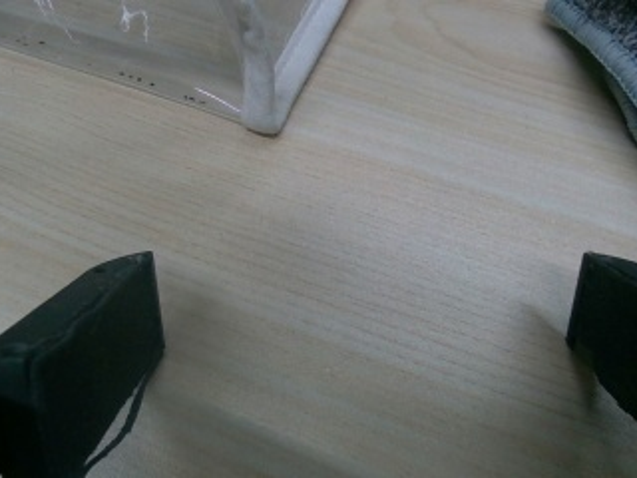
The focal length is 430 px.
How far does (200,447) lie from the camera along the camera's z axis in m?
0.09

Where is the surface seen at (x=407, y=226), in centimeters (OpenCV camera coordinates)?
(2.3, -0.3, 11.0)

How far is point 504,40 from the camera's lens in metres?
0.14

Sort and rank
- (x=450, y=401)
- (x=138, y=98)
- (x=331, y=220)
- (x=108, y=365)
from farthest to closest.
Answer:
(x=138, y=98), (x=331, y=220), (x=450, y=401), (x=108, y=365)

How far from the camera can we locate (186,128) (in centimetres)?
12.6

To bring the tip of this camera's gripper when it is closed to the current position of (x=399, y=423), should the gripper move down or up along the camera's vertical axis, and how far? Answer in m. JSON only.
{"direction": "down", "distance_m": 0.032}

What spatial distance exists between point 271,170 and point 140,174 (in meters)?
0.04

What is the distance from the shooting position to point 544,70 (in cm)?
13.5

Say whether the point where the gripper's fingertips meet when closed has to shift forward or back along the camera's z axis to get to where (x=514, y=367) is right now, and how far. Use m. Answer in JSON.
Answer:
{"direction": "back", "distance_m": 0.018}

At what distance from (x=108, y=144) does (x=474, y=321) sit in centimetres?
10.9

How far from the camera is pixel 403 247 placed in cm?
10.7

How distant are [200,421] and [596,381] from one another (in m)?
0.09

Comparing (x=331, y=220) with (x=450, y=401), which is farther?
(x=331, y=220)

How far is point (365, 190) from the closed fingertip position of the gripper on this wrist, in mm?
20

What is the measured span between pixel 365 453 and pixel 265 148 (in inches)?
3.20

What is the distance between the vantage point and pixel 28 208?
0.377 feet

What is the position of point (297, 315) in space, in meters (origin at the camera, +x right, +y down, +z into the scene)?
(-0.005, 0.018, 0.100)

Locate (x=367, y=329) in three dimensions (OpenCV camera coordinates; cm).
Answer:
(1.1, 2.1, 9.8)

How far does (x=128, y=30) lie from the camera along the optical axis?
0.15 metres

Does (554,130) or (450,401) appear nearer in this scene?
(450,401)

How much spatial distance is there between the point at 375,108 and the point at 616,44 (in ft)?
0.23

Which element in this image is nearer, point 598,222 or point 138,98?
point 598,222

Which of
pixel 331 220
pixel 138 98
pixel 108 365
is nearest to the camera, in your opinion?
pixel 108 365

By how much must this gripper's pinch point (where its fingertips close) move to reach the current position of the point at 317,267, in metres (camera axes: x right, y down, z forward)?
(-0.011, 0.001, -0.007)

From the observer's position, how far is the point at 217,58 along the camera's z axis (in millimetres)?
140

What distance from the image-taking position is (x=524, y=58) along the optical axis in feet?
0.45

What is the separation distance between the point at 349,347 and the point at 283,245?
3.0 cm
